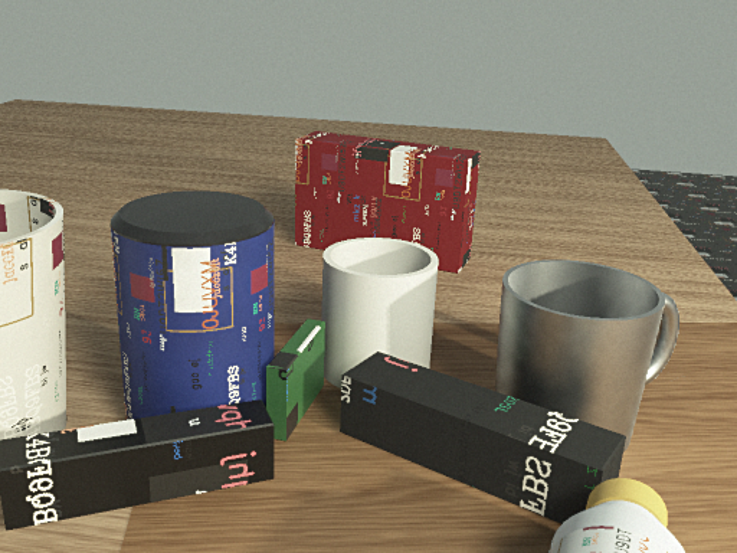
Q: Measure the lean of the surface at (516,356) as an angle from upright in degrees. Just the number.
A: 2
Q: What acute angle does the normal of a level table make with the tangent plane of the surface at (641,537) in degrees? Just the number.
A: 78
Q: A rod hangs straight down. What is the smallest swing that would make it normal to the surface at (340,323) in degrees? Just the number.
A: 90
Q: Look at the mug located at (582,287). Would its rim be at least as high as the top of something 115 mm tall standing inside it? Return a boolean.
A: False
